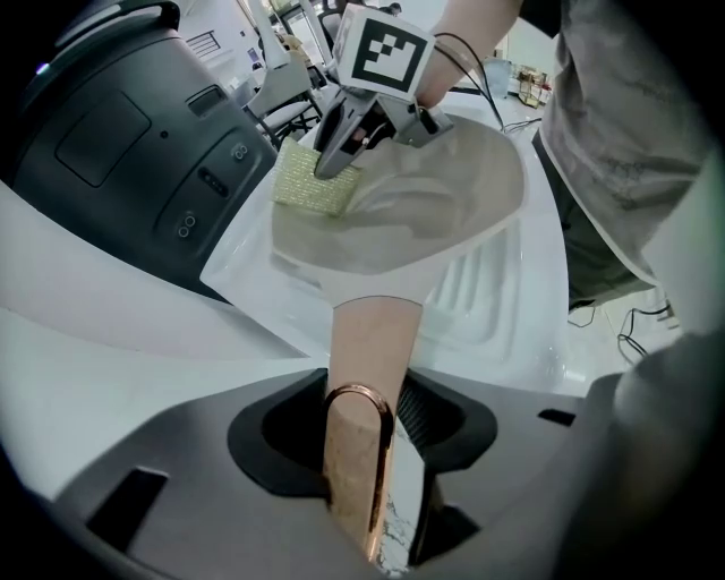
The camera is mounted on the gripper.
In the comparison between pixel [418, 377] and pixel [295, 207], the closer to the camera is pixel [418, 377].
In the comparison between pixel [269, 281] and pixel [224, 264], the closer to the camera is pixel [269, 281].
In the comparison between pixel [276, 176] and pixel [346, 423], the closer to the camera is pixel [346, 423].
